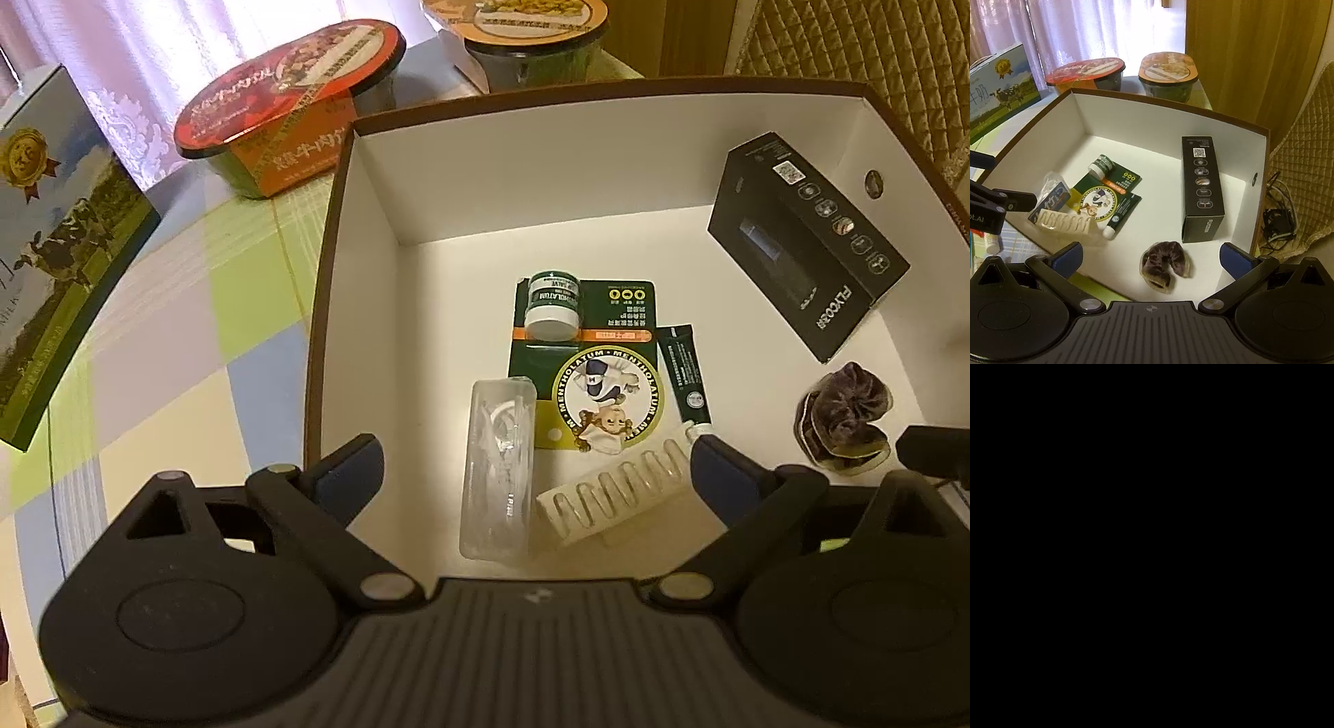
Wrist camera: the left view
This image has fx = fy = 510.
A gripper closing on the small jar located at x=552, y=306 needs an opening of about 0.031 m.
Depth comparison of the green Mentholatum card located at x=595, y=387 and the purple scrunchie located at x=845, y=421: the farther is the green Mentholatum card.
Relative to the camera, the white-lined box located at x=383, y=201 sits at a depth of 0.318 m.
